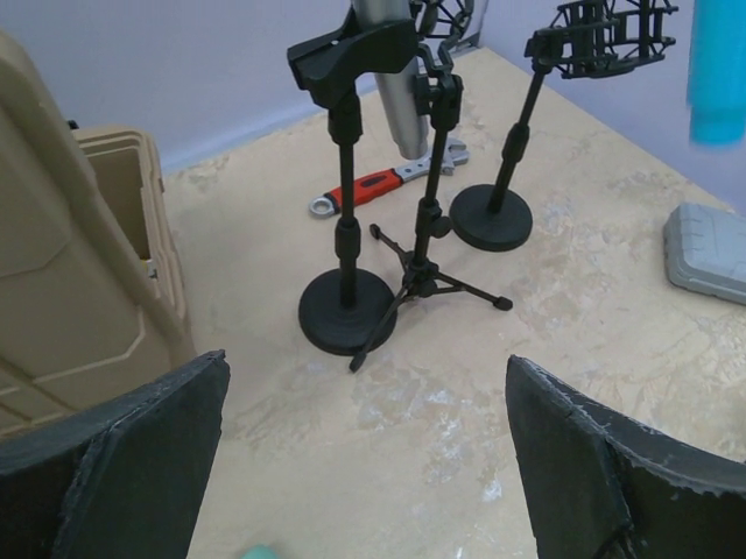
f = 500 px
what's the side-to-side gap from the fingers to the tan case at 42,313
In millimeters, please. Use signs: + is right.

-137

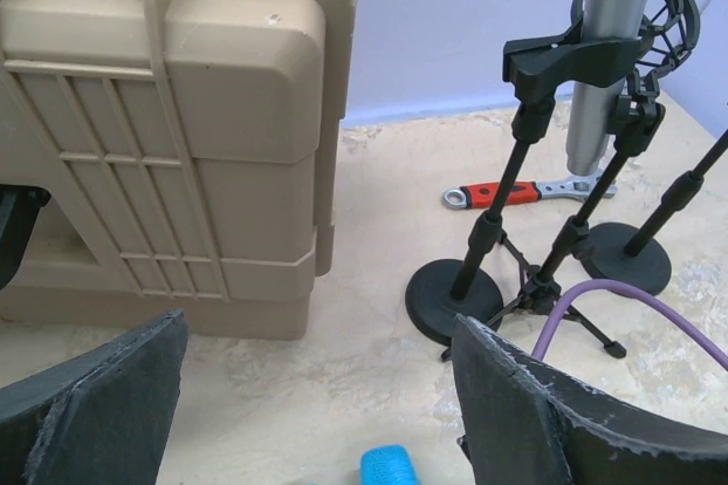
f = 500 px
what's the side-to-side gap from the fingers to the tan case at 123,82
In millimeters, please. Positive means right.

-71

